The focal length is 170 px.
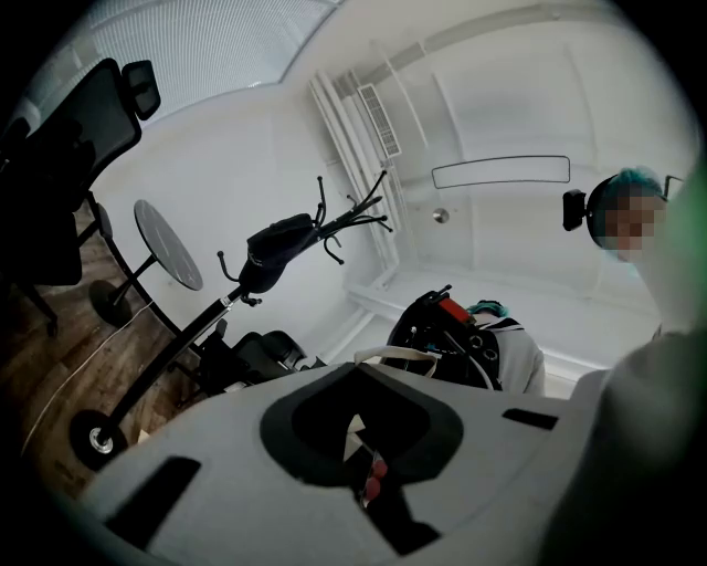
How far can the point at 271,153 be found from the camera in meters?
1.462

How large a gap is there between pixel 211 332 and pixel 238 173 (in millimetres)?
1672

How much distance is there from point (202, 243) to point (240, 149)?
1036 mm

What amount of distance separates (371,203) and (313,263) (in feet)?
4.889

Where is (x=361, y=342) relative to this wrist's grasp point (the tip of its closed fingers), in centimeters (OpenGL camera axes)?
(8.3, -70.1, -191.3)

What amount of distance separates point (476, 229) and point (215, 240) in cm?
290.6

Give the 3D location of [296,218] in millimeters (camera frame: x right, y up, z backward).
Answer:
(-157, 173, -424)

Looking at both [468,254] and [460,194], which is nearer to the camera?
[460,194]

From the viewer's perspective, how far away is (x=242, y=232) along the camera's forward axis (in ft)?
4.853

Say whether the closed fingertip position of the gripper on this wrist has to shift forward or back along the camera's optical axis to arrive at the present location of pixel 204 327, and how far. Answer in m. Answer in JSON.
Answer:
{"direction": "forward", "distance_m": 0.271}

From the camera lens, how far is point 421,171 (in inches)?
72.72

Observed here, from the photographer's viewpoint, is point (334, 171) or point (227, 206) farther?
point (334, 171)

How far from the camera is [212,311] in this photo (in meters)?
0.395

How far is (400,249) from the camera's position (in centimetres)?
251.3

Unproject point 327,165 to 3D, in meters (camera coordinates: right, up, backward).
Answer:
(-0.352, 1.529, -1.915)

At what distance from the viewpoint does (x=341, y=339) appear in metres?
2.019

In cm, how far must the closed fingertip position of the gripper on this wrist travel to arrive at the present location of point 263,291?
43.1

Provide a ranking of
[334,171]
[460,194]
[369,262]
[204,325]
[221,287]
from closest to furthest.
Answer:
[204,325]
[221,287]
[460,194]
[334,171]
[369,262]

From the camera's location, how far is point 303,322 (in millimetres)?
2101

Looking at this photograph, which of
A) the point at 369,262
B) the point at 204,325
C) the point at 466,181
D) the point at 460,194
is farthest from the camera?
the point at 369,262

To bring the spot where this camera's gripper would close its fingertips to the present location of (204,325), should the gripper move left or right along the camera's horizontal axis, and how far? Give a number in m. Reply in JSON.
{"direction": "left", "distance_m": 0.440}

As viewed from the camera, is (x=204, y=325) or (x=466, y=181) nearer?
(x=204, y=325)

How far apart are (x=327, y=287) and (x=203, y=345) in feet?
5.099

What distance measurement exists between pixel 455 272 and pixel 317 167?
2.392m

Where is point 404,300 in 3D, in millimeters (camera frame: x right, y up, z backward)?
(574, -207, -1857)

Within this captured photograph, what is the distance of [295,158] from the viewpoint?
1.649 metres

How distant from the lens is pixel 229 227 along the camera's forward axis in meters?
1.386
